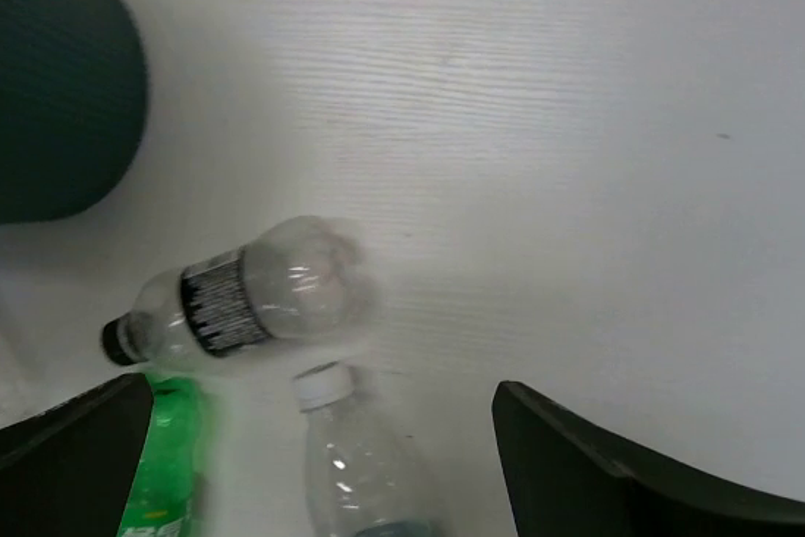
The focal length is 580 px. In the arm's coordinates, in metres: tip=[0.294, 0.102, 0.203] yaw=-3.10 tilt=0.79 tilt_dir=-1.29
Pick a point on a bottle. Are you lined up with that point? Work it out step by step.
Bottle: at (368, 490)
Where the gripper would land if lowered vertically: (414, 318)
Gap right in the picture ≈ -0.027 m
Gap up in the picture ≈ -0.110 m
Picture right, in the arm's axes = (cos(yaw), sin(yaw)) = (cos(-3.10), sin(-3.10)) = (-0.999, -0.042)
Picture up, in the arm's axes = (-sin(yaw), cos(yaw)) = (0.042, -0.999)
Move = gap right · picture right + gap up · picture up = -0.027 · (-0.999, -0.042) + (-0.110) · (0.042, -0.999) = (0.022, 0.111) m
Target = tip + move = (0.294, 0.102) + (0.022, 0.111) = (0.316, 0.213) m
Distance to move = √(0.022² + 0.111²) = 0.113 m
Lined up (within 0.02 m)? 0.113 ≥ 0.02, so no
